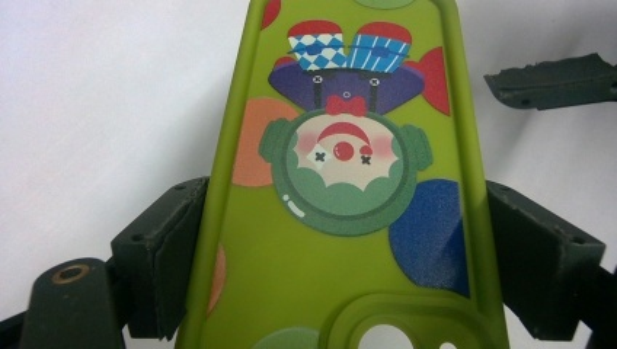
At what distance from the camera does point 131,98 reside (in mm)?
185

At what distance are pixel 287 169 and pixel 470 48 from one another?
195 mm

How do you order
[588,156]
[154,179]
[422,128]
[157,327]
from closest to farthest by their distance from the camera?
[157,327] < [422,128] < [154,179] < [588,156]

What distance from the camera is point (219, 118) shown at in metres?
0.18

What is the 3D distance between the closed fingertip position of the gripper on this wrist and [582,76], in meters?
0.10

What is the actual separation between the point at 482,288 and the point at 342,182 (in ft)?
0.13

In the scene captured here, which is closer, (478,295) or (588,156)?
(478,295)

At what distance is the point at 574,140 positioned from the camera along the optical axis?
0.634 feet

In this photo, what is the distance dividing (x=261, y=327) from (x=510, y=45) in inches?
9.59

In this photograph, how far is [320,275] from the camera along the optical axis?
72 mm

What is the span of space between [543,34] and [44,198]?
328 mm

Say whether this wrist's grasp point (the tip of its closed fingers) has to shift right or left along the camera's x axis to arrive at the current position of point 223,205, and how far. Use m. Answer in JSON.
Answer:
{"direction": "left", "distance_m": 0.031}

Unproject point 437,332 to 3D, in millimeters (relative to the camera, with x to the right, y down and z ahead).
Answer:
(27, 34, 67)

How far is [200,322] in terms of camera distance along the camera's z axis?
6.9cm

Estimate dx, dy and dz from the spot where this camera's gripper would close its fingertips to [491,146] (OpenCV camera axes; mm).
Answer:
(100, -25, 75)

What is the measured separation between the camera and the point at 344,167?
8.1cm

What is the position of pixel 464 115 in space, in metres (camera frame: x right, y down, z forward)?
(0.043, -0.016, 0.086)

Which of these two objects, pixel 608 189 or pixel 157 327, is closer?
pixel 157 327

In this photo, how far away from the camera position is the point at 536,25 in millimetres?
224

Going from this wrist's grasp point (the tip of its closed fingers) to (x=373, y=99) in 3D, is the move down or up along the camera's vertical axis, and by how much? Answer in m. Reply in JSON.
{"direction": "up", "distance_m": 0.028}

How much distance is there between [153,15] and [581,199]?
0.29 meters

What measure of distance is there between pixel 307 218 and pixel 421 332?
0.04 meters

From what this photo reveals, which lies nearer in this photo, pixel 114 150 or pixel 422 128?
pixel 422 128

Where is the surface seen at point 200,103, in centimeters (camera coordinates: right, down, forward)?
(-6.4, -4.2, 18.6)

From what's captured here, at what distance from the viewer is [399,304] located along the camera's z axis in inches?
2.72

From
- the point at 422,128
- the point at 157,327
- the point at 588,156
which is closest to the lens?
the point at 157,327

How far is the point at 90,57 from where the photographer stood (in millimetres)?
193
